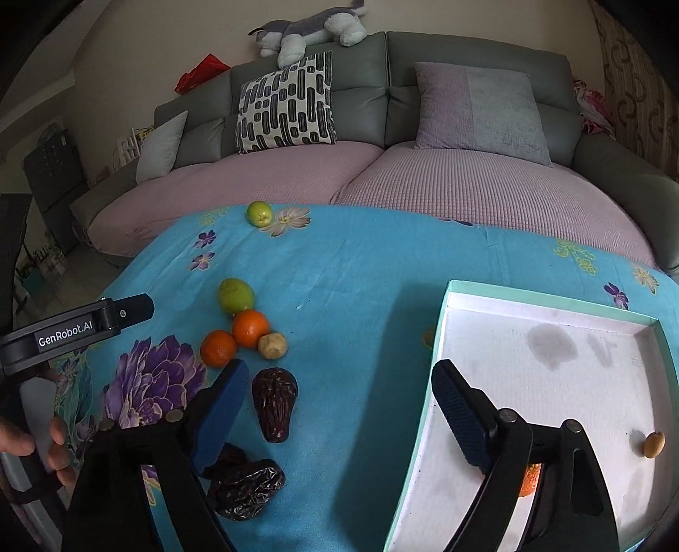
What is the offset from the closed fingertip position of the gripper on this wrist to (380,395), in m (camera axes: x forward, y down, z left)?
(0.049, 0.039, -0.030)

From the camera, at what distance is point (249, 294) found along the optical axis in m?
0.253

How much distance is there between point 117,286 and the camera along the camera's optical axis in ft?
1.057

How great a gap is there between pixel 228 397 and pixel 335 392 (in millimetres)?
111

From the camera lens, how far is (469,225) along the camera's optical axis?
0.318 meters

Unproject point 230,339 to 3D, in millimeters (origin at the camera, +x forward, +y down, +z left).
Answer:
(213, 42, 95)

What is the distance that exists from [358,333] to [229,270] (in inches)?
7.53

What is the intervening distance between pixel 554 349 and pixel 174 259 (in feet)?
1.634

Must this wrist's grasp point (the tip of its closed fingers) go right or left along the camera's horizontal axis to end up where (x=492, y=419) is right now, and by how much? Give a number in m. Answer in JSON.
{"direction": "right", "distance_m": 0.050}

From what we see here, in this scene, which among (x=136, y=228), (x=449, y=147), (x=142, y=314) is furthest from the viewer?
(x=136, y=228)

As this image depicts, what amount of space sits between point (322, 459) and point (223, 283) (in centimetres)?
19.5

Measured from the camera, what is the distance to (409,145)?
69.2cm

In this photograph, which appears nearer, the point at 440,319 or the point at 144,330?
the point at 440,319

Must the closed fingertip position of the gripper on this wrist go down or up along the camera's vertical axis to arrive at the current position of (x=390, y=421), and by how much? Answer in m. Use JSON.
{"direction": "down", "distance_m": 0.053}

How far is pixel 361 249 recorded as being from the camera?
1.002 ft

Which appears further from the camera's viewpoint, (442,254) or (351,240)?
(351,240)

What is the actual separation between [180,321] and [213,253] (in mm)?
126

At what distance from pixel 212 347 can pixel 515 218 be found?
0.444 metres

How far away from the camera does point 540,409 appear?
0.137 metres

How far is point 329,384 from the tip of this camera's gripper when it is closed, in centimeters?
7.0

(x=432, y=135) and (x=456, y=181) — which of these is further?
(x=432, y=135)

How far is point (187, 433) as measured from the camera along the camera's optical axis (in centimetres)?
6.3

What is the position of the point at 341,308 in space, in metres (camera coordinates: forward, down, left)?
(0.245, 0.016, -0.004)

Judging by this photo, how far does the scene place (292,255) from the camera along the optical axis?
0.316 metres

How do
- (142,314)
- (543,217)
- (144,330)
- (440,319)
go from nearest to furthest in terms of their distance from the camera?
(142,314), (440,319), (144,330), (543,217)

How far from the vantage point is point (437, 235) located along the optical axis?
1.003 feet

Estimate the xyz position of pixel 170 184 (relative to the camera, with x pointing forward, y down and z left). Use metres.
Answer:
(0.823, -0.434, 0.672)
